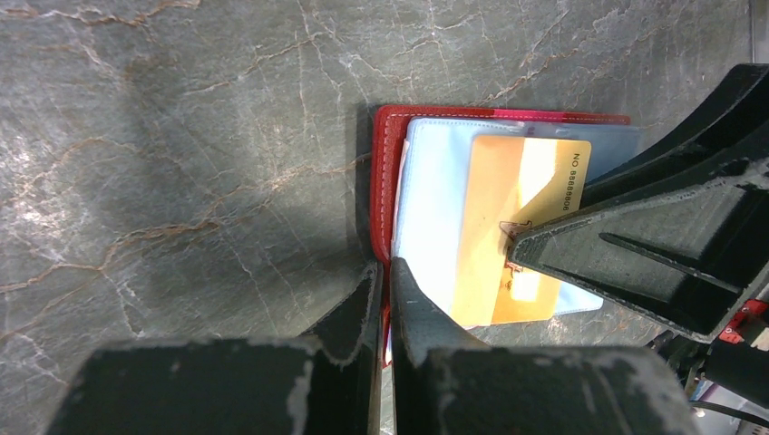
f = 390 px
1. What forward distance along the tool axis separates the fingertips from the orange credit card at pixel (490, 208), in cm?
2.6 cm
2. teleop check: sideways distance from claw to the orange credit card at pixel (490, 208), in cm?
4.3 cm right
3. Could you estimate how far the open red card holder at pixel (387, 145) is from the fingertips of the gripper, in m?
0.046 m
